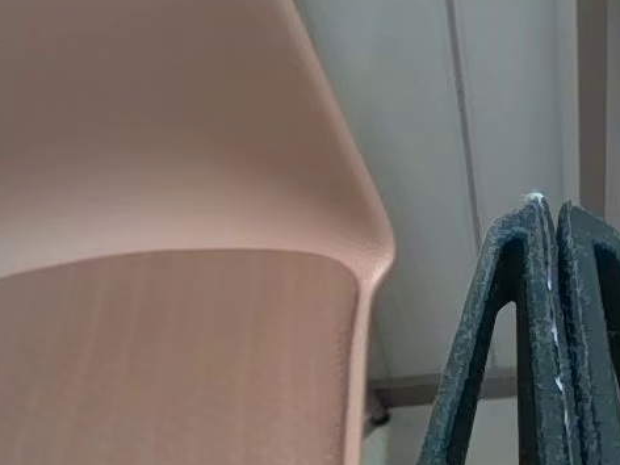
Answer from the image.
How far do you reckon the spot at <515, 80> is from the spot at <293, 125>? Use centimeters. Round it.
24 centimeters.
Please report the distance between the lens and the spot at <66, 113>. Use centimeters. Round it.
64 centimeters.
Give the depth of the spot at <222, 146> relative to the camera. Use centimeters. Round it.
64 centimeters.
